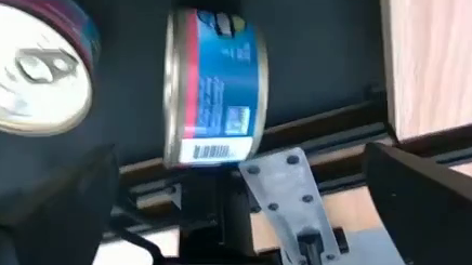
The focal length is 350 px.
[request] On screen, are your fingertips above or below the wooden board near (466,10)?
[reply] Below.
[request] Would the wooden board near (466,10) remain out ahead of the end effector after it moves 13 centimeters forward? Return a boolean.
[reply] False
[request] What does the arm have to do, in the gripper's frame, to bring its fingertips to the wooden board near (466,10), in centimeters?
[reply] Right: 10.7 centimeters, up: 3.8 centimeters, forward: 6.7 centimeters.
